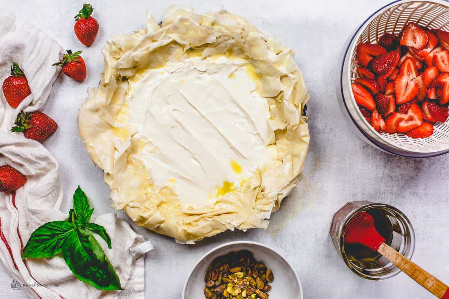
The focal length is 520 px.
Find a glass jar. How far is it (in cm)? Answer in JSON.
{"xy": [391, 234], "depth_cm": 63.9}
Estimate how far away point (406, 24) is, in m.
0.635
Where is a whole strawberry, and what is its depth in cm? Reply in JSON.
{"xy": [34, 125], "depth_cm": 64.7}
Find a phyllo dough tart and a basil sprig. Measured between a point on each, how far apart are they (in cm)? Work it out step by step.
Phyllo dough tart: pixel (198, 125), depth ≈ 65.1 cm
Basil sprig: pixel (76, 245), depth ≈ 61.8 cm
Offset across the image ≈ 20.2 cm
Depth offset = 65.1 - 61.8 = 3.3 cm
Total distance = √(offset across the image² + depth offset²) = √(20.2² + 3.3²) = 20.5 cm
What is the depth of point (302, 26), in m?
0.680
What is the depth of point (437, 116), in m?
0.622
